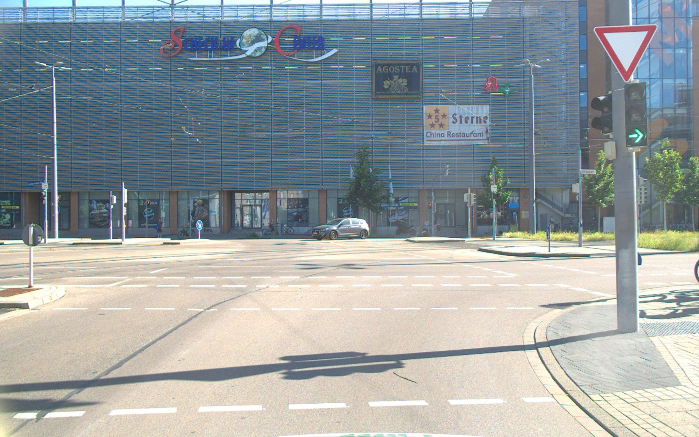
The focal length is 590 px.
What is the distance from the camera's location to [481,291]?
1228 cm

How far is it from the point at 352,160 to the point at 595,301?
5219 cm

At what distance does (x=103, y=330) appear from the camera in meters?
7.83

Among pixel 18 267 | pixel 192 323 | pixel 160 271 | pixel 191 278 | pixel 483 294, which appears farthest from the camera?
pixel 18 267

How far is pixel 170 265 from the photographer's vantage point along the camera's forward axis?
18.0 metres

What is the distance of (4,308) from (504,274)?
1150 cm

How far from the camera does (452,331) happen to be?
324 inches

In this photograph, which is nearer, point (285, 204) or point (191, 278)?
point (191, 278)

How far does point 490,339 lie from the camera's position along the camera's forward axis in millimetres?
7704

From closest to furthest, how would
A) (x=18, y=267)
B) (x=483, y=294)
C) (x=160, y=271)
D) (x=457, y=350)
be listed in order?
(x=457, y=350), (x=483, y=294), (x=160, y=271), (x=18, y=267)

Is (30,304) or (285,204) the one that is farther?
(285,204)

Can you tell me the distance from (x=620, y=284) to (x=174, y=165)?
55681 mm

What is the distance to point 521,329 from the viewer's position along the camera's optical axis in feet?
27.5

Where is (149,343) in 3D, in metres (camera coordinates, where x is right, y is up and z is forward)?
(-2.48, -1.48, 7.10)

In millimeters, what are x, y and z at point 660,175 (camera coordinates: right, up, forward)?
(22845, 2820, 44040)

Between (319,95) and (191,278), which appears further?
(319,95)

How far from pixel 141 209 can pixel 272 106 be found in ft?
57.9

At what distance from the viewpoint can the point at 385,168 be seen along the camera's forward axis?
62.6 meters

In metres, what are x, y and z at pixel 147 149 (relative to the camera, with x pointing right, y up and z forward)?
(-22.23, 6.65, 63.03)

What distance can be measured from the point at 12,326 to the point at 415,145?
56.1 meters

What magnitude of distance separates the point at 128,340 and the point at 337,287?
591 cm

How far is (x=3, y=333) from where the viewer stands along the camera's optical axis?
7.53 meters

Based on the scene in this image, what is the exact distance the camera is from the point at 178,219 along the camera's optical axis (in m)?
63.4
